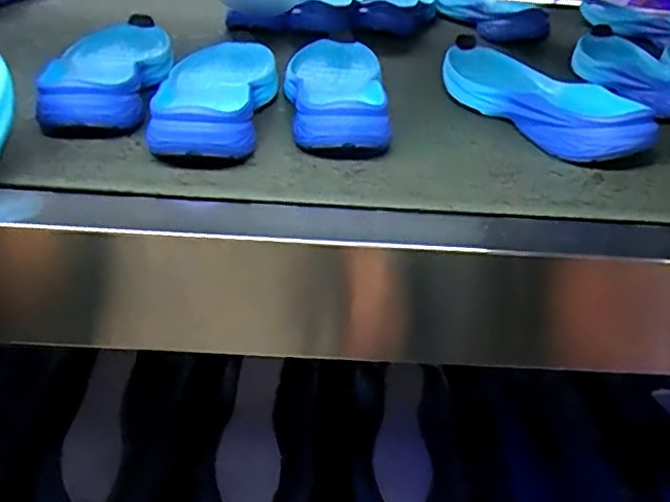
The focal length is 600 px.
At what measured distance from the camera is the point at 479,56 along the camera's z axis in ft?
2.022

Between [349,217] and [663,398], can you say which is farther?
[663,398]

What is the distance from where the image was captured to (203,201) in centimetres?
38.6

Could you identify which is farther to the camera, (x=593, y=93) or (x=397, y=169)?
(x=593, y=93)

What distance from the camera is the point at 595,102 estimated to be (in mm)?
516

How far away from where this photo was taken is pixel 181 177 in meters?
0.407

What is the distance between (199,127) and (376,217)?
0.438 ft

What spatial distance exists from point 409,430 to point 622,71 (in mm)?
459

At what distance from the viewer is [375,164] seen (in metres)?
0.460

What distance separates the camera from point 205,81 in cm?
51.7

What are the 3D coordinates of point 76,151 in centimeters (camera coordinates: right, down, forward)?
(-18.1, -7.0, 42.3)

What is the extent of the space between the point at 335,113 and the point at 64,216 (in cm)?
19.7

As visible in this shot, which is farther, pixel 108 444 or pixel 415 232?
pixel 108 444

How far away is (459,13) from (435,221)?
555mm

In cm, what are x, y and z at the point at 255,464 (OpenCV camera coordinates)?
(-8.9, 24.1, 68.2)

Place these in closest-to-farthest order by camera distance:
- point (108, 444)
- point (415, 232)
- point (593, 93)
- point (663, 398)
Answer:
point (415, 232), point (593, 93), point (108, 444), point (663, 398)

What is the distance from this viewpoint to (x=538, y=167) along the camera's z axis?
1.540 ft

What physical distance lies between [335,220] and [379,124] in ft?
0.346

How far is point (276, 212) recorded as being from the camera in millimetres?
379

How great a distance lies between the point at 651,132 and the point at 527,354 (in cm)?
43.2

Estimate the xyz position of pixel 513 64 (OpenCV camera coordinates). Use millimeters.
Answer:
(175, -183, 594)

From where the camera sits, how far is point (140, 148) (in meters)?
0.437

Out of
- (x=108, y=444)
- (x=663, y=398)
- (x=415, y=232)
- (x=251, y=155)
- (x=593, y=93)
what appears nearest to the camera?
(x=415, y=232)
